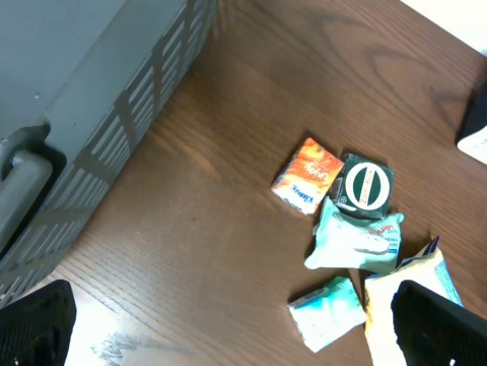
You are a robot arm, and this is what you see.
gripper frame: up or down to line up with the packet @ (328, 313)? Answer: Down
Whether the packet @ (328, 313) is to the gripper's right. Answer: Yep
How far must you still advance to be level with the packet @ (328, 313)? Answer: 0.184 metres
